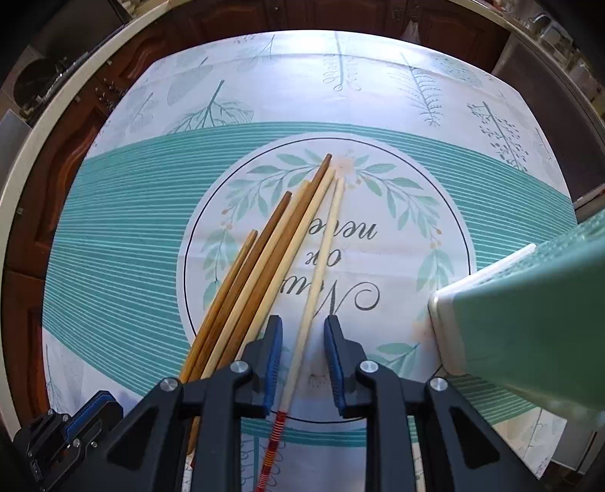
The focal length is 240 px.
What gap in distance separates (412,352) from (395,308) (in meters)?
0.031

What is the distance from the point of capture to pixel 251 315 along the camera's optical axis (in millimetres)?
133

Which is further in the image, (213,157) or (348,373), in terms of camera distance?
(213,157)

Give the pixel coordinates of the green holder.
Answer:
[531,327]

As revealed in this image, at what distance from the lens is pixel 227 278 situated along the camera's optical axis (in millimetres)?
143

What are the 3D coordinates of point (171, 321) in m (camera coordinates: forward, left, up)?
(0.142, 0.094, -0.053)

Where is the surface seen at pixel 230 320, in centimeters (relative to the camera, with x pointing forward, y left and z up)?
(13.2, 4.4, -4.4)

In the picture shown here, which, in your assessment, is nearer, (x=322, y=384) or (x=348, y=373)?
(x=348, y=373)

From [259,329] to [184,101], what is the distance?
263 millimetres

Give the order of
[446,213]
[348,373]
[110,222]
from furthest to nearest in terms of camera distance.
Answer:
[110,222], [446,213], [348,373]

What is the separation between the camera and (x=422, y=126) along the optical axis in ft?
0.579

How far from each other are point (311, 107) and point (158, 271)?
0.625 feet

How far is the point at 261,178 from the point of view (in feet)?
0.550

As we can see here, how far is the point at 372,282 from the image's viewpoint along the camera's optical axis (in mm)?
139

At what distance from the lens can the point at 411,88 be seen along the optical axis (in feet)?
0.637

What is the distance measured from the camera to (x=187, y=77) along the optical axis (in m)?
0.231

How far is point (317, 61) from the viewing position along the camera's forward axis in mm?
214

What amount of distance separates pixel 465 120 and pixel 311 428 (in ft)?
1.030
